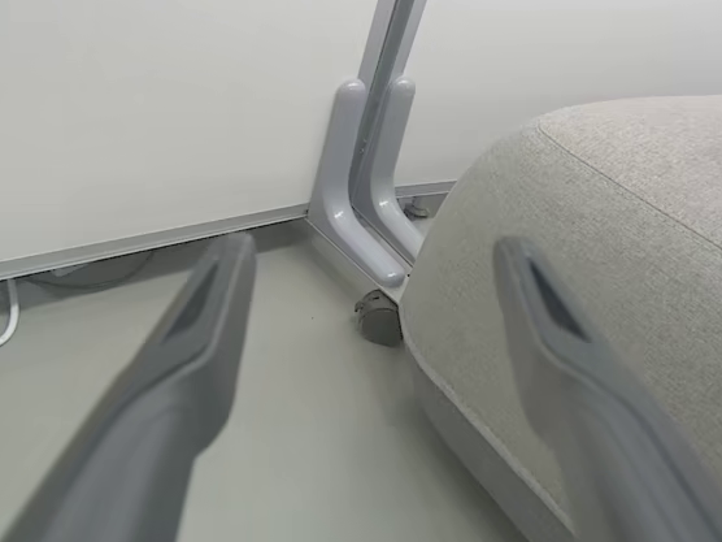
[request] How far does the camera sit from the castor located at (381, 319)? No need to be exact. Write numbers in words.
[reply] seventy-three centimetres
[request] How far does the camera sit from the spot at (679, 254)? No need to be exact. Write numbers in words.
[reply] thirty-seven centimetres
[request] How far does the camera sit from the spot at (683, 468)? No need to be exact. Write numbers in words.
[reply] six centimetres
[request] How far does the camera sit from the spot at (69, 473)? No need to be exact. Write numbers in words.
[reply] seven centimetres
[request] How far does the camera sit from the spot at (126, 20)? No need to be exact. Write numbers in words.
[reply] fifty-one centimetres
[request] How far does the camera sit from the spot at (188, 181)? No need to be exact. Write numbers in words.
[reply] sixty-five centimetres
